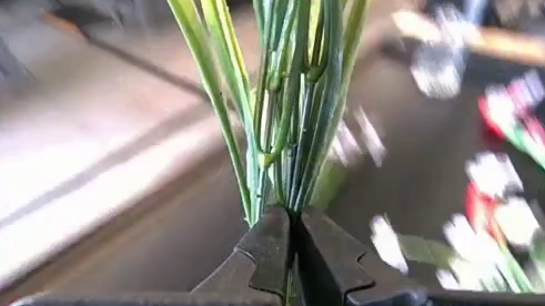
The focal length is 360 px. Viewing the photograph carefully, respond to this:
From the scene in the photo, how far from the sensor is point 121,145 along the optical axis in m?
2.05

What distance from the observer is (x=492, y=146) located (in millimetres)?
477

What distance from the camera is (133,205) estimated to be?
0.41m

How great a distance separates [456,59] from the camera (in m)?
0.56

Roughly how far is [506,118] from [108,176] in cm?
178.9

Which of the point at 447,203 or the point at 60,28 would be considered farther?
the point at 60,28

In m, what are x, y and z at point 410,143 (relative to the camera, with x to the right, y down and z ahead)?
(0.186, -0.013, 0.495)

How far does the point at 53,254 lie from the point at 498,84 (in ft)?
2.23

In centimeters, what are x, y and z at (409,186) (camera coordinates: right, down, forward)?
(16.1, 4.0, 43.0)

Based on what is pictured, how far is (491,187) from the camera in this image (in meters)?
0.41

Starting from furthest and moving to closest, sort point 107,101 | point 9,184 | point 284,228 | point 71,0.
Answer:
point 71,0 → point 107,101 → point 9,184 → point 284,228

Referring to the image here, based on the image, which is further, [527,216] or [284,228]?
[527,216]

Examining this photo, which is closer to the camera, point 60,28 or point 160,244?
point 160,244

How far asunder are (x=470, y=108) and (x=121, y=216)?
514 millimetres

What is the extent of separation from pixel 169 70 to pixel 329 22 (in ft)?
9.49

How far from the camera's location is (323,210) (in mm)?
410

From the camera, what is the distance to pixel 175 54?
3029 mm

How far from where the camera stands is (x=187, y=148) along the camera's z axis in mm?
1980

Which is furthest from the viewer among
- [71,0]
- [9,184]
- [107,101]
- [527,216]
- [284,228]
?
[71,0]

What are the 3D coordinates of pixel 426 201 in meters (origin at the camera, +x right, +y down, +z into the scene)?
(0.174, 0.055, 0.410)

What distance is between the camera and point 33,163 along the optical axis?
6.451ft

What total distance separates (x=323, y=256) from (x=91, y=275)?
1.185 ft

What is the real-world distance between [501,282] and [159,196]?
0.36 meters
